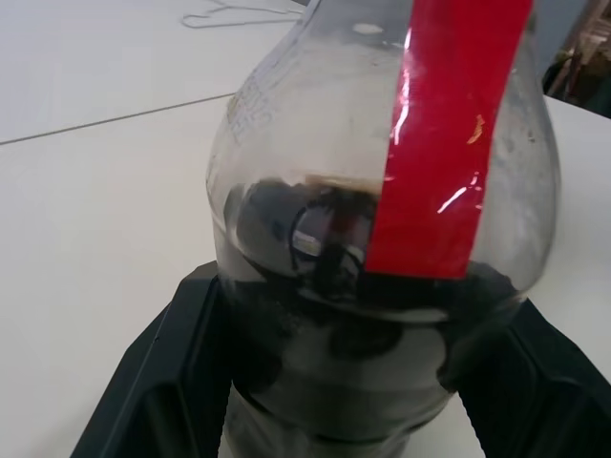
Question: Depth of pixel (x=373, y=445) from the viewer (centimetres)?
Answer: 7.1 centimetres

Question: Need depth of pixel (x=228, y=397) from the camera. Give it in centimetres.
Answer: 7.3 centimetres

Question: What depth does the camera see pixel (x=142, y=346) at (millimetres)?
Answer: 62 millimetres

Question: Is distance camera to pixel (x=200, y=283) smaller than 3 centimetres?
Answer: No

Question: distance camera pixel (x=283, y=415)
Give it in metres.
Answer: 0.069 metres

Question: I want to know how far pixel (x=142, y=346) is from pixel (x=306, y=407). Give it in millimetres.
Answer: 30 millimetres

